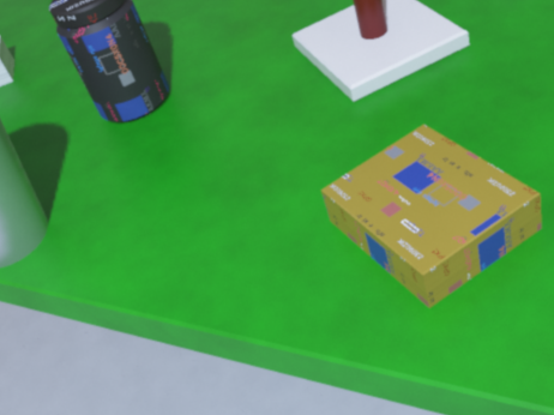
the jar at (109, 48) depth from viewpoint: 54.8 cm
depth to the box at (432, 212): 40.1 cm
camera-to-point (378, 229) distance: 40.2 cm
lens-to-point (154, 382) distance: 141.9 cm
